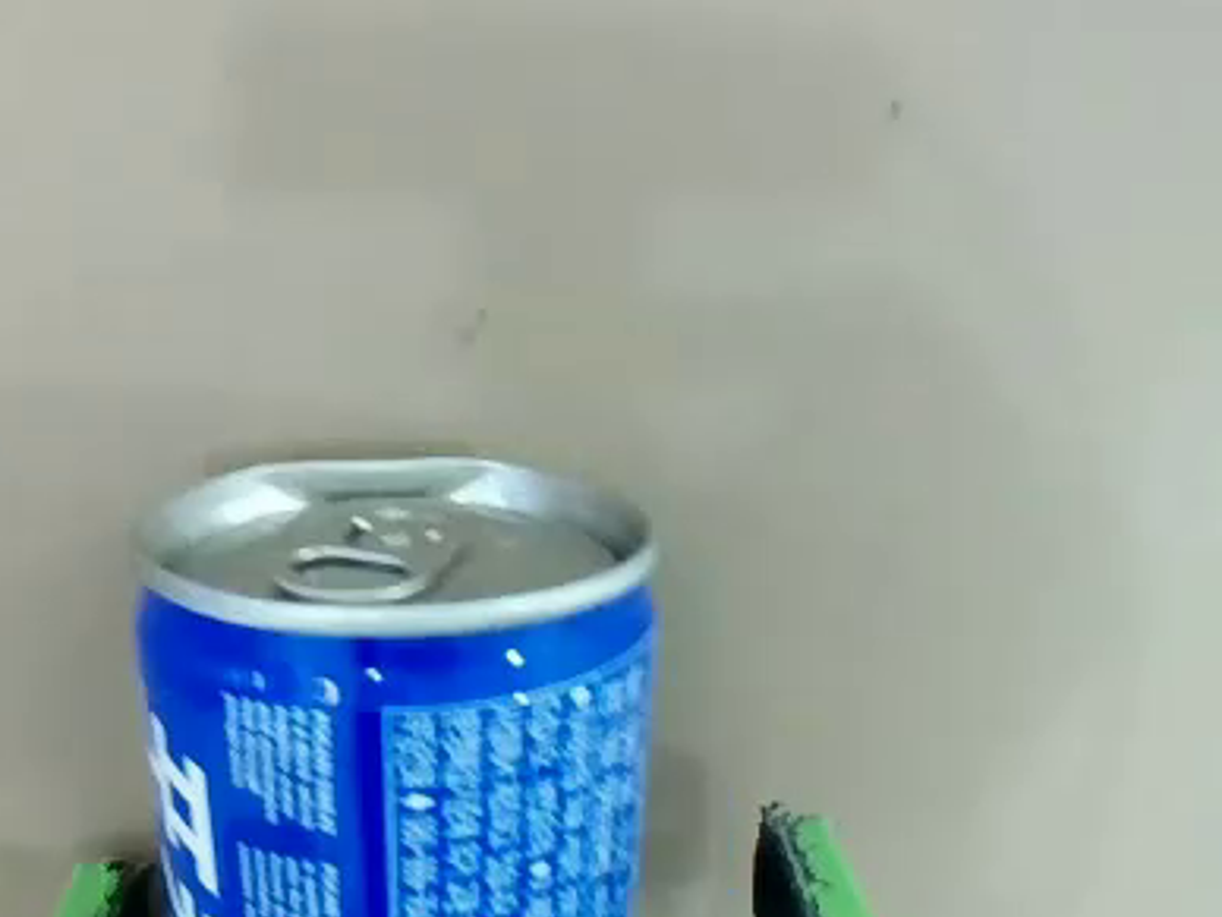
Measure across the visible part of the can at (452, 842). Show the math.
Physical span ≈ 4.7 cm
Edges: (164, 865), (641, 828)
Span in pixels = √((641 - 164)² + (865 - 828)²) = 478 px
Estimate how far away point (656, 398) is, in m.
0.140
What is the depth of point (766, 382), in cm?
14.2
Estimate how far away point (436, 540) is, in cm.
11.0
